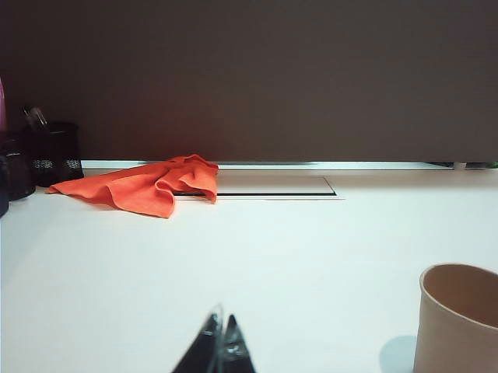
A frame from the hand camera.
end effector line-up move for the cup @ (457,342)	14cm to the right / 12cm down
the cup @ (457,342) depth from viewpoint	23cm
